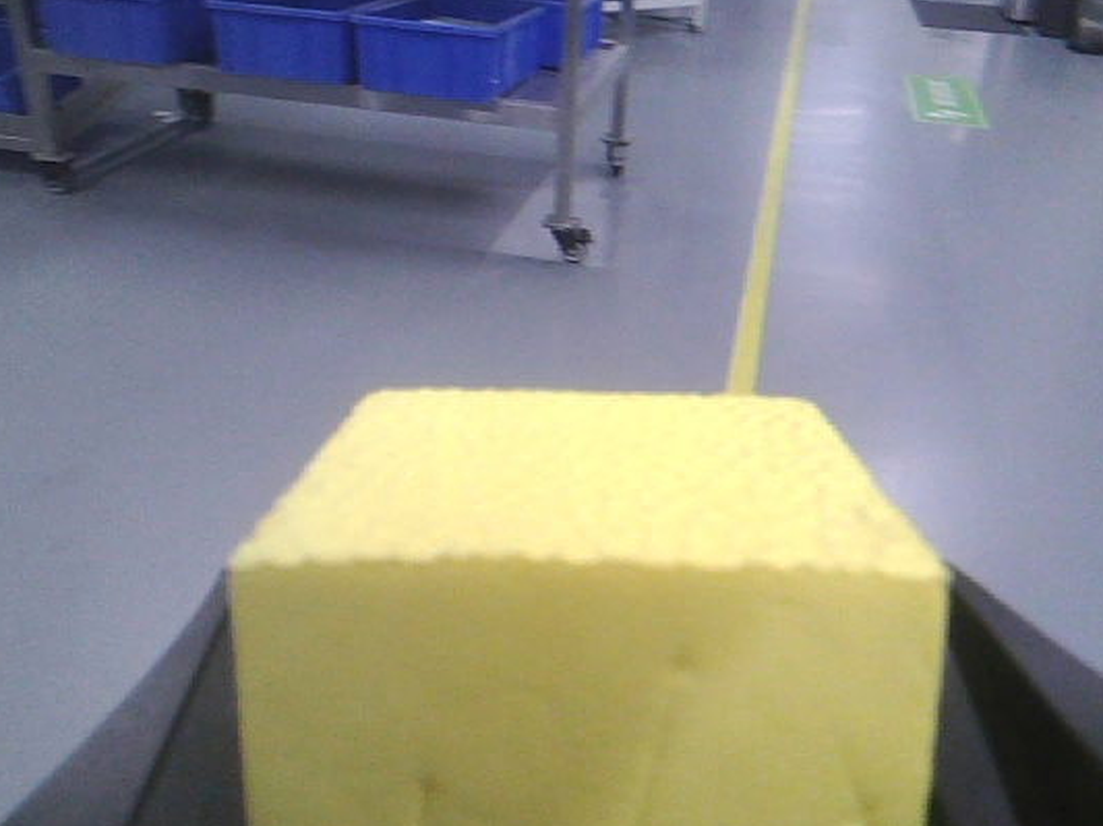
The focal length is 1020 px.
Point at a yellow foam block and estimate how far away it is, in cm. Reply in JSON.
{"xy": [590, 680], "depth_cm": 7.5}
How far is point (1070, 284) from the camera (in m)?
2.537
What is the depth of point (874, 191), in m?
3.055
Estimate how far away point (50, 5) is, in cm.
256.2
